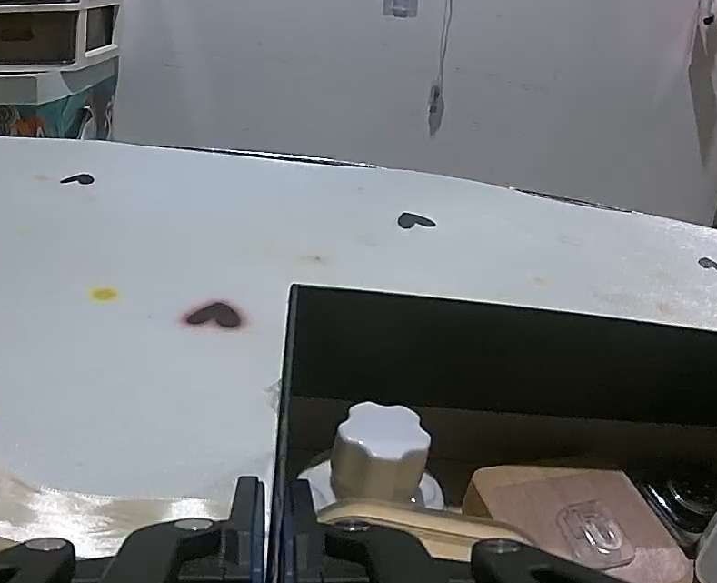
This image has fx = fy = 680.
Q1. Give the 3D distance separating the black box at (552,337) and the wooden block at (579,519). A rough figure will do.
A1. around 6 cm

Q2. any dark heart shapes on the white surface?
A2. yes, several

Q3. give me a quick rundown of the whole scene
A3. A white surface with dark heart shapes and a yellow spot fills most of the view, with a black open box at the lower right holding a white knob-like item and some wooden pieces. Black gripper fingers show along the bottom edge. Behind it there's a pale wall with a hanging cord, plus a drawer unit at the upper left.

Q4. What's the camera depth reading for the black box at (552,337)? A rough figure will do.
A4. around 23 cm

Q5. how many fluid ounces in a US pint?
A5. A US pint is 16 US fluid ounces.

Q6. Which is the closer of the two, the point at (43,506) or the table at (6,256)?
A6. the point at (43,506)

Q7. What depth does the camera see the white knob at (383,451) at? A rough figure will do.
A7. around 20 cm

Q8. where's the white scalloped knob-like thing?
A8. inside the black open box

